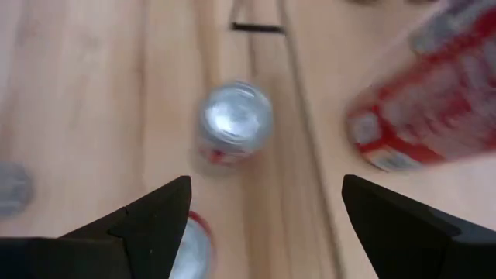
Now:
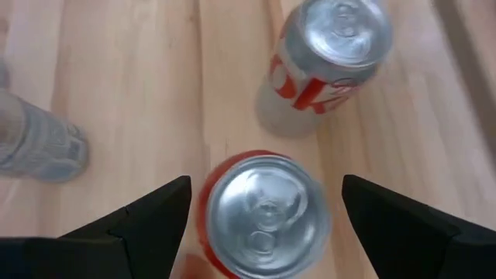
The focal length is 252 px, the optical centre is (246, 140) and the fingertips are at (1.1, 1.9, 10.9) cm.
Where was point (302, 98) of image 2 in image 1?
[213, 158]
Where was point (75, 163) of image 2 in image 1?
[18, 203]
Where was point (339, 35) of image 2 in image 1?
[235, 119]
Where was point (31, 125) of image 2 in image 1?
out of view
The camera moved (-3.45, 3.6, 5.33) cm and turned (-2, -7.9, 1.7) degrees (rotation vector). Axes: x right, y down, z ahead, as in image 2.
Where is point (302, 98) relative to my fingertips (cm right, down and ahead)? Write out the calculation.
In image 1: (213, 158)
Lens distortion: small
With the camera's turn undone = (213, 158) rotated by (2, 7.9, -1.7) degrees = (248, 149)
Disparity in x = 248 − 302 = -54 px
Pixels from centre = 248 − 246 = 2 px
Depth = (focal length × move right − pixels from centre × move ahead) ÷ disparity = (252 × (-3.45) − 2 × 5.33) ÷ (-54) = (-869.4 − 10.66) ÷ (-54) = -880.06 ÷ (-54) = 16.3 cm
Right of the camera = (x − centre x) × depth ÷ focal length = (302 − 246) × 16.3 ÷ 252 = 3.6 cm
Down from the camera = (y − centre y) × depth ÷ focal length = (98 − 140) × 16.3 ÷ 252 = -2.7 cm
Offset = (right, down, depth) − fingertips = (3.6, -2.7, 16.3) − (1.1, 1.9, 10.9) = (2.5, -4.6, 5.4) cm
Between the fingers? no
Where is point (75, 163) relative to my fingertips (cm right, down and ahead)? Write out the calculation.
In image 1: (18, 203)
Lens distortion: small
With the camera's turn undone = (18, 203) rotated by (2, 7.9, -1.7) degrees = (77, 193)
Disparity in y = 193 − 163 = 30 px
Pixels from centre = 193 − 140 = 53 px
Depth = (focal length × move down − pixels from centre × move ahead) ÷ disparity = (252 × 3.6 − 53 × 5.33) ÷ 30 = (907.2 − 282.49) ÷ 30 = 624.71 ÷ 30 = 20.8 cm
Right of the camera = (x − centre x) × depth ÷ focal length = (75 − 246) × 20.8 ÷ 252 = -14.1 cm
Down from the camera = (y − centre y) × depth ÷ focal length = (163 − 140) × 20.8 ÷ 252 = 1.9 cm
Offset = (right, down, depth) − fingertips = (-14.1, 1.9, 20.8) − (1.1, 1.9, 10.9) = (-15.2, 0.0, 9.9) cm
Between the fingers? no
